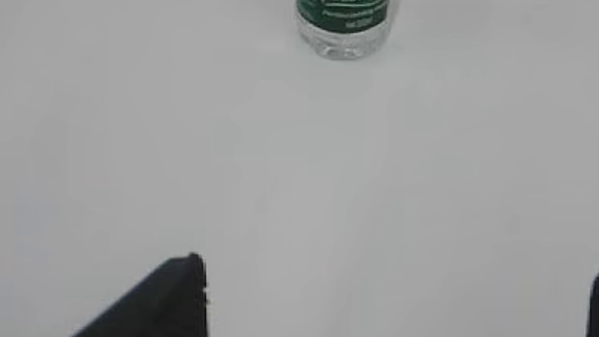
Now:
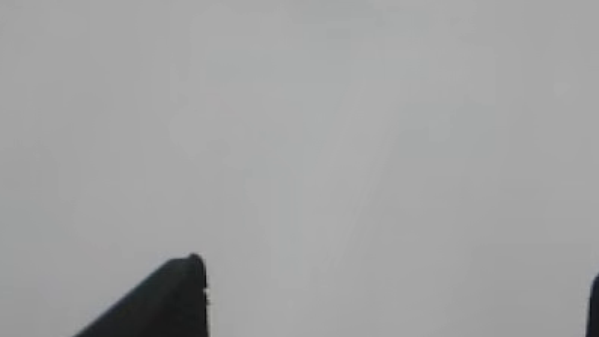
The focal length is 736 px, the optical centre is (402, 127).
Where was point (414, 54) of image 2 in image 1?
[420, 139]
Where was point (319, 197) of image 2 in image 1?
[310, 301]
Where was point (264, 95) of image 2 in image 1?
[257, 178]
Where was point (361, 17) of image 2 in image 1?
[366, 94]
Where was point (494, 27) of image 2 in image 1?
[505, 113]
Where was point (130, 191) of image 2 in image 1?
[104, 285]
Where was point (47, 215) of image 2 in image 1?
[12, 309]
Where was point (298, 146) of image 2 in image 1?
[291, 239]
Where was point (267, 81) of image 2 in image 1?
[261, 163]
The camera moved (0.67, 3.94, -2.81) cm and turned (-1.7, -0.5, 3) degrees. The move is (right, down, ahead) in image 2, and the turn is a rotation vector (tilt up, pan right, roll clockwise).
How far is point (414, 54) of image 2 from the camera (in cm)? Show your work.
Same point in image 1: (420, 139)
Lens distortion: small
With the camera's turn undone = (420, 139) rotated by (1.7, 0.5, -3) degrees = (426, 116)
Parallax in y = 116 - 54 = 62 px
Pixels from centre = 116 - 127 = -11 px
Depth = (focal length * move down - pixels from centre * move ahead) / parallax = (736 * 3.94 - (-11) * (-2.81)) / 62 = (2899.84 - 30.91) / 62 = 2868.93 / 62 = 46.3 cm
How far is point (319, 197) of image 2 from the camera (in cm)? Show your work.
Same point in image 1: (310, 301)
Lens distortion: small
With the camera's turn undone = (310, 301) rotated by (1.7, 0.5, -3) degrees = (326, 282)
Parallax in y = 282 - 197 = 85 px
Pixels from centre = 282 - 127 = 155 px
Depth = (focal length * move down - pixels from centre * move ahead) / parallax = (736 * 3.94 - 155 * (-2.81)) / 85 = (2899.84 - (-435.55)) / 85 = 3335.39 / 85 = 39.2 cm
